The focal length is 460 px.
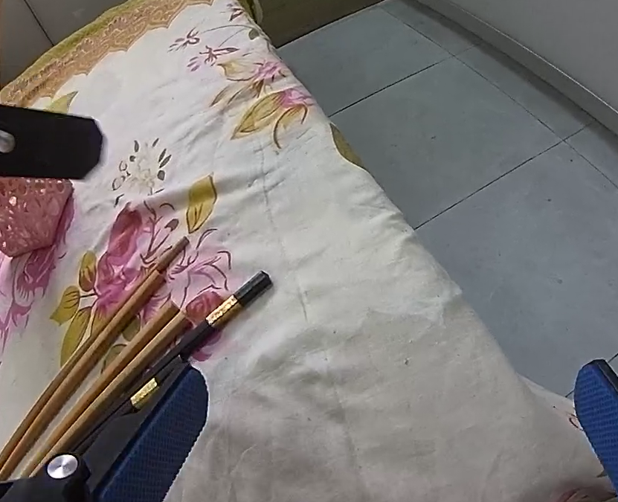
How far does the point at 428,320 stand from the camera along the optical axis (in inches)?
8.20

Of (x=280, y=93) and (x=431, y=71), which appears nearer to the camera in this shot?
(x=280, y=93)

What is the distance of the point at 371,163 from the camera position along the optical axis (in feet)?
2.324

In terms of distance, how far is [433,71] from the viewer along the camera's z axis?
78.6 cm

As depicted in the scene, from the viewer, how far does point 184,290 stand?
0.894 ft

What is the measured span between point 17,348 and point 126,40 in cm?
41.8

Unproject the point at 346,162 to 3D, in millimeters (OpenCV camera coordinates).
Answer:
(23, -55, 283)

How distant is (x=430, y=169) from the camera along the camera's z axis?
0.666 metres

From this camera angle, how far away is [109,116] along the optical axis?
1.416 ft

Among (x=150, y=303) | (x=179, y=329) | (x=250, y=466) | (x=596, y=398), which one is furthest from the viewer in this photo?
(x=150, y=303)

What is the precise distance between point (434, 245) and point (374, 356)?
417 millimetres

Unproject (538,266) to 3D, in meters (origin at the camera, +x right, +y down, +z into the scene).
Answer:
(0.288, 0.021, 0.528)

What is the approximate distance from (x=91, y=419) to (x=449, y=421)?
203 millimetres

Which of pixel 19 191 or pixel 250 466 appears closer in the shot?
pixel 250 466

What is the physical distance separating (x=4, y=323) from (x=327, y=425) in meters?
0.295

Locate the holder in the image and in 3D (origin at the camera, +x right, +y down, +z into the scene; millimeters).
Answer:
(16, 210), at (-240, -31, 316)

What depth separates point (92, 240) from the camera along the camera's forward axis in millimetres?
331

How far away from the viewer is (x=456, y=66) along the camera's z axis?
2.555 ft
